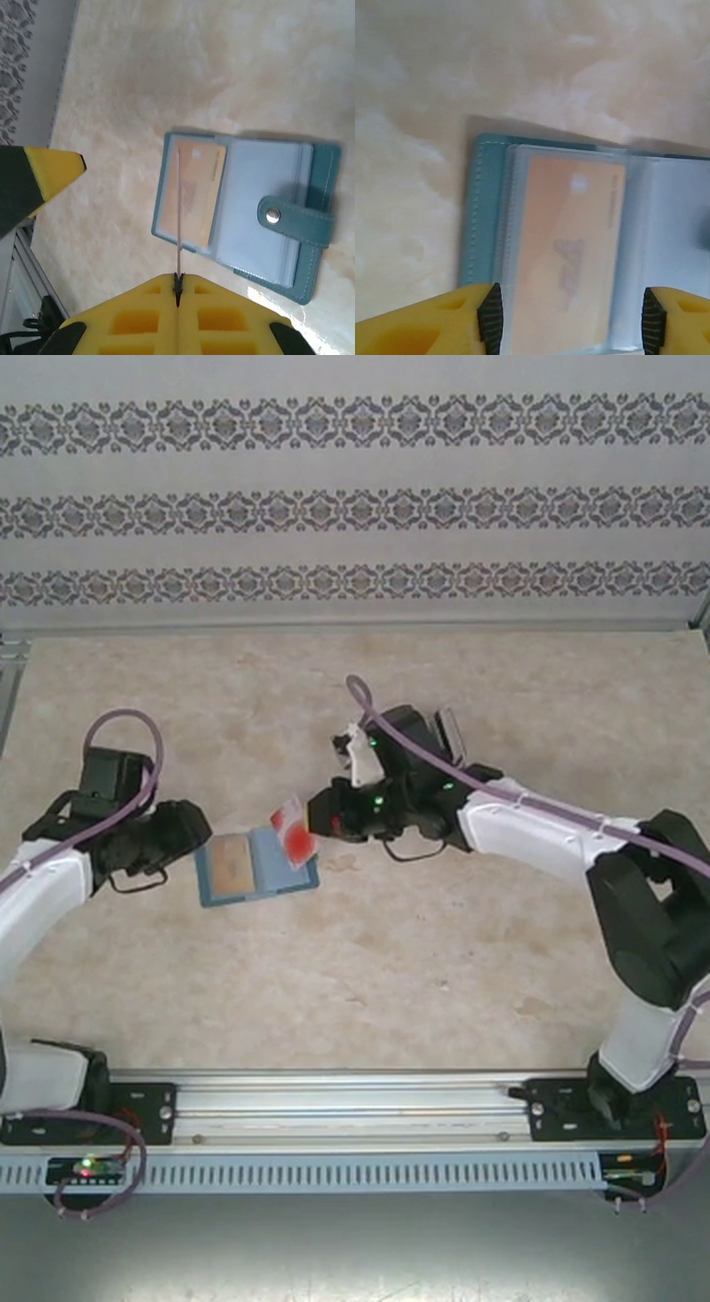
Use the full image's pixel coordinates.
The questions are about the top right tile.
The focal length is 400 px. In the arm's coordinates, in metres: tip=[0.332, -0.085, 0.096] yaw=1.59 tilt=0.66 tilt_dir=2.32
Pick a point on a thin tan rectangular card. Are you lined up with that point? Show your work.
Thin tan rectangular card: at (561, 257)
Going straight down, the gripper lands at: (477, 239)
Gap right in the picture ~ 0.038 m
Gap up in the picture ~ -0.012 m
Picture right, in the arm's axes = (cos(yaw), sin(yaw)) = (cos(1.59), sin(1.59)) = (-0.019, 1.000)
Picture up, in the arm's axes = (-sin(yaw), cos(yaw)) = (-1.000, -0.019)
Move = gap right * picture right + gap up * picture up = 0.038 * (-0.019, 1.000) + (-0.012) * (-1.000, -0.019) = (0.011, 0.038) m
New position = tip + move = (0.332, -0.085) + (0.011, 0.038) = (0.343, -0.047) m
Distance to move = sqrt(0.011**2 + 0.038**2) = 0.040 m
Lined up (within 0.02 m)? 0.040 >= 0.02, so no
